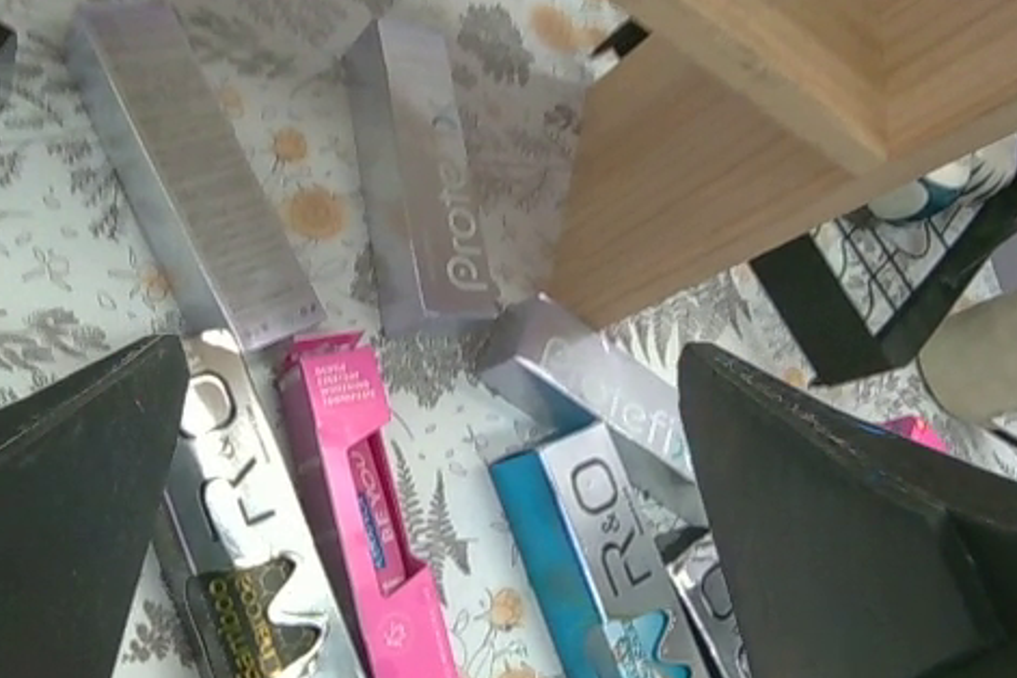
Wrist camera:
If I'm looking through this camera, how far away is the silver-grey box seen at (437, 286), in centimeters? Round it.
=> 40 centimeters.
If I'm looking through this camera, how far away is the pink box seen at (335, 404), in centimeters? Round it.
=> 36 centimeters.
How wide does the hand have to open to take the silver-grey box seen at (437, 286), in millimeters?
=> 56 millimeters.
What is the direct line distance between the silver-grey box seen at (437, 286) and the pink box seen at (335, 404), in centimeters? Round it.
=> 8 centimeters.
